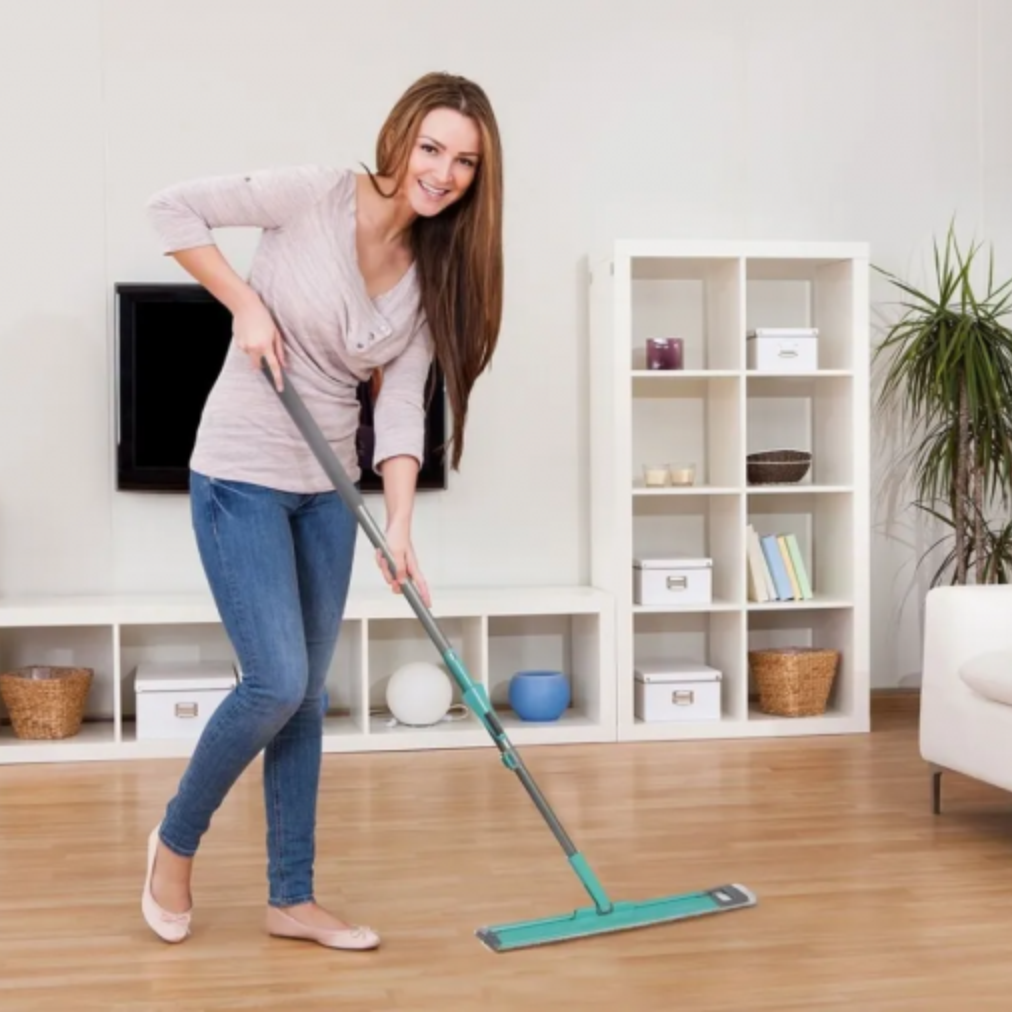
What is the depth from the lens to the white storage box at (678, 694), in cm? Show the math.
Opposite edges: (634, 690), (720, 690)
Physical size across the line of sight ≈ 24.5 cm
Apparent size = 720 - 634 = 86 px
Focal length ≈ 1580 px
Distance = focal length × physical size / apparent size = 1580 × 24.5 / 86 = 450.1 cm
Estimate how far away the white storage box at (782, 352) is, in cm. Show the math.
Opposite edges: (746, 349), (818, 349)
Physical size across the line of sight ≈ 20.5 cm
Apparent size = 818 - 746 = 72 px
Distance = focal length × physical size / apparent size = 1580 × 20.5 / 72 = 449.9 cm
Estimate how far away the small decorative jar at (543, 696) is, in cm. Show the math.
Opposite edges: (508, 696), (570, 696)
Physical size across the line of sight ≈ 17.8 cm
Apparent size = 570 - 508 = 62 px
Distance = focal length × physical size / apparent size = 1580 × 17.8 / 62 = 453.6 cm
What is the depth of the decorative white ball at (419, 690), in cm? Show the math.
Opposite edges: (385, 694), (453, 694)
Physical size across the line of sight ≈ 19.1 cm
Apparent size = 453 - 385 = 68 px
Distance = focal length × physical size / apparent size = 1580 × 19.1 / 68 = 443.8 cm
